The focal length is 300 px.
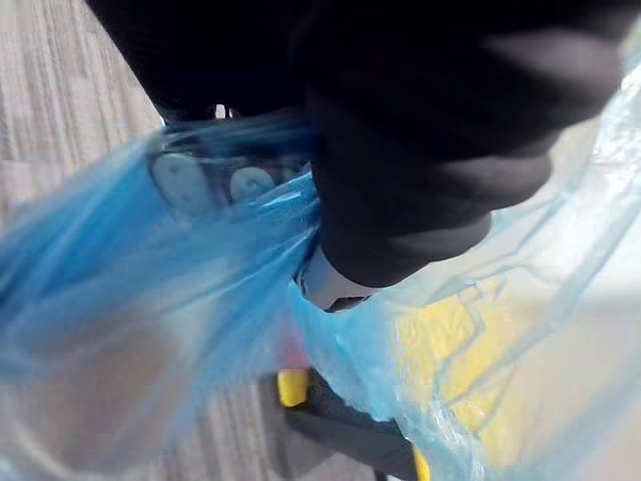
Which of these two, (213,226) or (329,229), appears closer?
(329,229)

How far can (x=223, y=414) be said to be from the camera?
67.1cm

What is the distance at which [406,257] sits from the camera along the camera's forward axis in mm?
69

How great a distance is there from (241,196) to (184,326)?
0.066 metres

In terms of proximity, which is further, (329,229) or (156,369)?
(156,369)

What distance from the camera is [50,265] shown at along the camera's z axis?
10.8cm

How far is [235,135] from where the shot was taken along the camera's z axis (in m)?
0.086

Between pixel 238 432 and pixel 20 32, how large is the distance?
0.886 meters

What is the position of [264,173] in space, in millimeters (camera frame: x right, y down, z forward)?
(-20, -24, 95)

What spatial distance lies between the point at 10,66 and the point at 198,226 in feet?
2.303

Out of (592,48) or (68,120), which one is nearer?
(592,48)

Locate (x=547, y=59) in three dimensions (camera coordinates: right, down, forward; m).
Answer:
(0.027, -0.024, 0.037)

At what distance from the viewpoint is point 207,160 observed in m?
0.093

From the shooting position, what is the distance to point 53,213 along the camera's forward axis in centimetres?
10.9

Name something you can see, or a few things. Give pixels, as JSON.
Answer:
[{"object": "blue film", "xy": [129, 332]}]

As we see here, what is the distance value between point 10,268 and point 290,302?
102 mm

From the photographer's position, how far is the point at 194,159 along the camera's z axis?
0.309 ft

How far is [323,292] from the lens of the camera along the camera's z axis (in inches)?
3.93
